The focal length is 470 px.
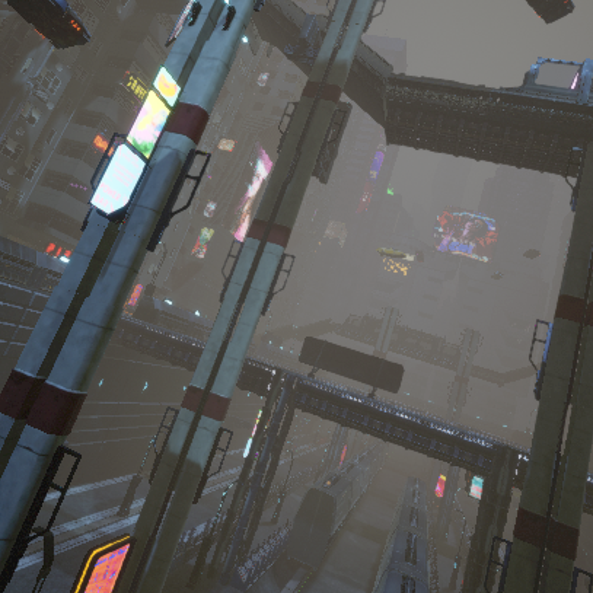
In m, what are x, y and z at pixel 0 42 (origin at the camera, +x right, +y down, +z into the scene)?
(-21.21, -18.44, 33.38)

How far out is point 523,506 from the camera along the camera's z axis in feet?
62.5

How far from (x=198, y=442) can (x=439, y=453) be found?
13.7 metres

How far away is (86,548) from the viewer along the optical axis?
28.3 metres

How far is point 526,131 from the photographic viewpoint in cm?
2494

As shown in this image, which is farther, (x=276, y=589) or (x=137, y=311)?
(x=137, y=311)

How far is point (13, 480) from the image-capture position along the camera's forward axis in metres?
13.1

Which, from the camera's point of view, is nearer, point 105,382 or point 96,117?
point 105,382

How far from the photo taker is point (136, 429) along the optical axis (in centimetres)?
4086

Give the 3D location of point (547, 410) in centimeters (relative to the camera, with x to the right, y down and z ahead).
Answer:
(1053, 465, 1942)

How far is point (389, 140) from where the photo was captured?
29.2 metres

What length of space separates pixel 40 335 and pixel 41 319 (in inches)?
17.9

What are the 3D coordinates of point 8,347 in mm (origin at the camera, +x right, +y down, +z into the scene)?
(-15327, 2487, 26820)

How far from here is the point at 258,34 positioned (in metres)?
35.6

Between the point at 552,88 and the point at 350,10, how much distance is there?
12753 mm

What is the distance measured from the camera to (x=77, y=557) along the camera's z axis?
89.1 ft

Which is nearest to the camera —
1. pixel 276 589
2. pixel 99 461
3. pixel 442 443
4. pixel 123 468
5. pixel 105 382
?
pixel 442 443

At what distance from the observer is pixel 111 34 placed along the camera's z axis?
40.8m

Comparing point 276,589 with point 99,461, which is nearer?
point 276,589

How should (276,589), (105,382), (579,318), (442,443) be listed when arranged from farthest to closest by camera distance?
(105,382), (276,589), (442,443), (579,318)

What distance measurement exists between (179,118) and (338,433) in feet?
171

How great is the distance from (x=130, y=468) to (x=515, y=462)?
101 feet

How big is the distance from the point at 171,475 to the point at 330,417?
397 inches
